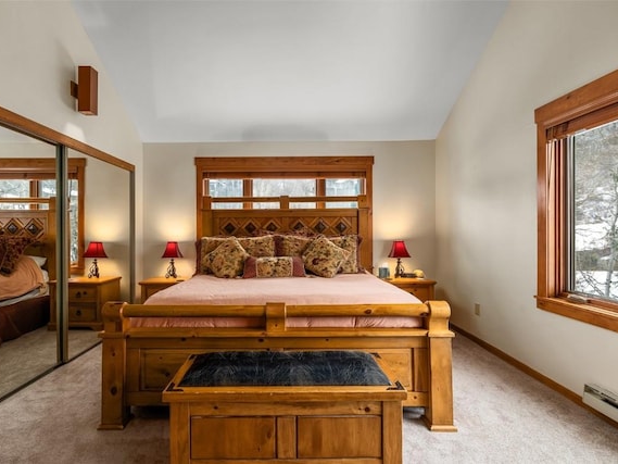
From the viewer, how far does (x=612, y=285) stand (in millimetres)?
2332

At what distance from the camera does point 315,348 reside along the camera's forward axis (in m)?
2.09

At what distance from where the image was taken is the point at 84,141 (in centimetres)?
312

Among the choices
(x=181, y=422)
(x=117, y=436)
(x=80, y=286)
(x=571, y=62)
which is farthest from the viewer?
(x=80, y=286)

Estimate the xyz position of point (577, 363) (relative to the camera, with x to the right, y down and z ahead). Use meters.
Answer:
(1.82, 0.89, 2.40)

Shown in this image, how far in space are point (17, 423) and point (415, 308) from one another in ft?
8.30

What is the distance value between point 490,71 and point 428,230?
1.92 metres

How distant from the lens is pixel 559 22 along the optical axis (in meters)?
2.53

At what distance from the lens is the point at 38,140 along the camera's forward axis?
2617 mm

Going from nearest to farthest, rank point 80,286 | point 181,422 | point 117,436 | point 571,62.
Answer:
point 181,422 → point 117,436 → point 571,62 → point 80,286

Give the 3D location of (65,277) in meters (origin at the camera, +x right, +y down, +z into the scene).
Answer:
(-2.10, 0.39, 2.89)

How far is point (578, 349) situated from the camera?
240 cm

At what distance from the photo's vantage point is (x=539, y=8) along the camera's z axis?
2.72 meters

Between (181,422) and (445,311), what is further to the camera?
(445,311)

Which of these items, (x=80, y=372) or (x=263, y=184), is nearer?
(x=80, y=372)

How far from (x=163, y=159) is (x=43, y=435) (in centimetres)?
324

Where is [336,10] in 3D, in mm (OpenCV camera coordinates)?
(238, -1981, 3086)

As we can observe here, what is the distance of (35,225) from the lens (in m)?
2.63

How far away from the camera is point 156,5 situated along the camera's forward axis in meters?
2.99

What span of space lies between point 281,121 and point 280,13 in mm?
1263

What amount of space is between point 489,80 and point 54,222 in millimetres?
4132

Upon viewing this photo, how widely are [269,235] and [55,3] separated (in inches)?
109

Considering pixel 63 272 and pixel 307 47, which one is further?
pixel 307 47
